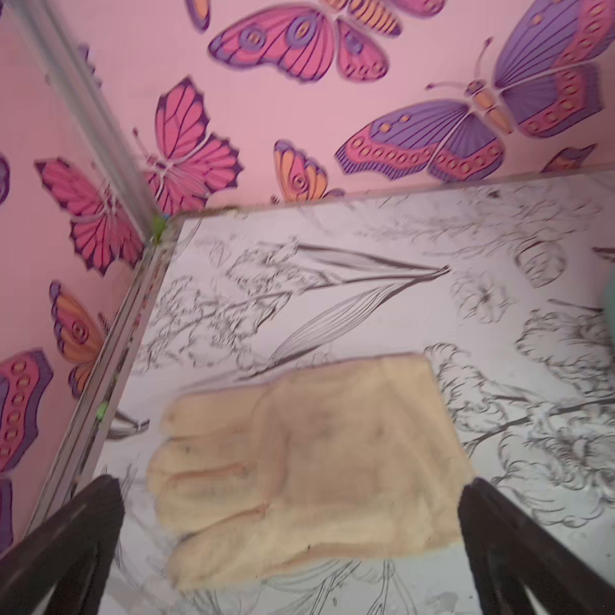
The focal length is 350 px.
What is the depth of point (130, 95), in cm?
41.9
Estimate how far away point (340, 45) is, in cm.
37.5
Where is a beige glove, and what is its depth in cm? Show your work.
Pixel: (307, 469)
Endpoints: (153, 497), (460, 443)
Apparent span = sqrt((460 - 153)^2 + (497 - 443)^2) = 312 px
Physical span: about 24.0 cm
Depth = focal length * physical span / apparent span = 350 * 24.0 / 312 = 26.9 cm
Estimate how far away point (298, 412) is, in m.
0.292
